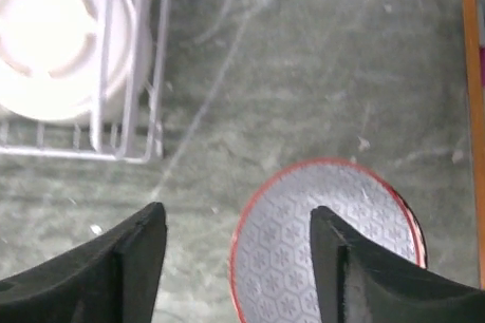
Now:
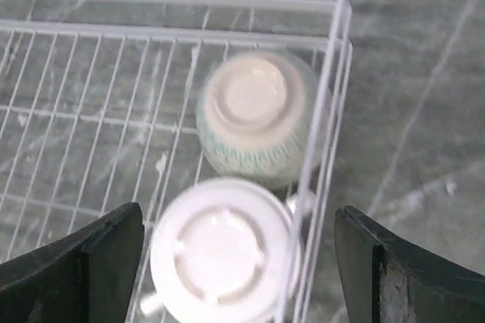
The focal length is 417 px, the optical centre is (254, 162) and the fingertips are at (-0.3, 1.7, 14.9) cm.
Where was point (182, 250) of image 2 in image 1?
out of view
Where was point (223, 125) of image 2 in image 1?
out of view
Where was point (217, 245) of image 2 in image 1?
[40, 15]
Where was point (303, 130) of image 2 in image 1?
out of view
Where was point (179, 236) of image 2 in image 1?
out of view
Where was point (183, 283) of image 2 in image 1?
[5, 61]
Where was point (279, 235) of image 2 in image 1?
[111, 2]
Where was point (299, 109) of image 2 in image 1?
out of view
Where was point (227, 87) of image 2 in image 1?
out of view
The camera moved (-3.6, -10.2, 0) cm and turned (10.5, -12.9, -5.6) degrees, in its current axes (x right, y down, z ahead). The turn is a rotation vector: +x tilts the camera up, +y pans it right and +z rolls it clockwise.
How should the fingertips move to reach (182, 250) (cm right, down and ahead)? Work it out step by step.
Match in image 1: out of view, so can't triangulate
Estimated depth ≈ 28.0 cm
Right of the camera = (x − centre x) × depth / focal length = (182 − 254) × 28.0 / 417 = -4.8 cm
Down from the camera = (y − centre y) × depth / focal length = (250 − 162) × 28.0 / 417 = 5.9 cm
From the fingertips = (right, down, depth) − fingertips = (-4.8, 5.9, 28.0) − (-0.3, 1.7, 14.9) = (-4.5, 4.2, 13.1) cm
Is that point where the fingertips would close? no
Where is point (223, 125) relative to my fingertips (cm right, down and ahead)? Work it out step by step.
Match in image 1: out of view, so can't triangulate
Estimated depth ≈ 29.3 cm
Right of the camera = (x − centre x) × depth / focal length = (223 − 254) × 29.3 / 417 = -2.2 cm
Down from the camera = (y − centre y) × depth / focal length = (125 − 162) × 29.3 / 417 = -2.6 cm
From the fingertips = (right, down, depth) − fingertips = (-2.2, -2.6, 29.3) − (-0.3, 1.7, 14.9) = (-1.9, -4.3, 14.4) cm
Is that point where the fingertips would close? no
